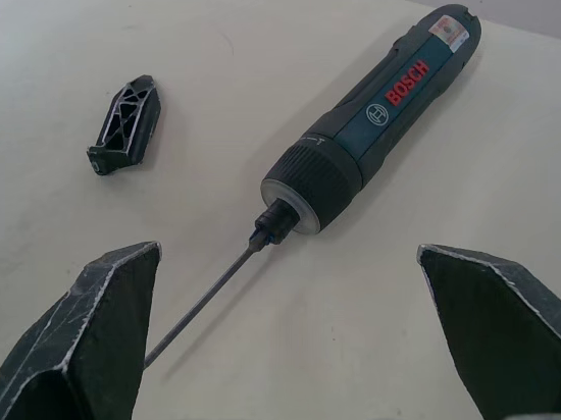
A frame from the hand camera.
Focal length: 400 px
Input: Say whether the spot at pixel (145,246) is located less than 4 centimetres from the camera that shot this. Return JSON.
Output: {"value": false}
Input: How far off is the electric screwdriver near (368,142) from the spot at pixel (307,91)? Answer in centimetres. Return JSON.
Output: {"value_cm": 6.6}
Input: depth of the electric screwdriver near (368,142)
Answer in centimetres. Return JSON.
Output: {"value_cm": 17.7}
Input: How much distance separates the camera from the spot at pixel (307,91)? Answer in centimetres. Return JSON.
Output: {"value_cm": 22.6}
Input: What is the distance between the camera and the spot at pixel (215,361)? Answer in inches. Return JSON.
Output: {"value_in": 6.1}
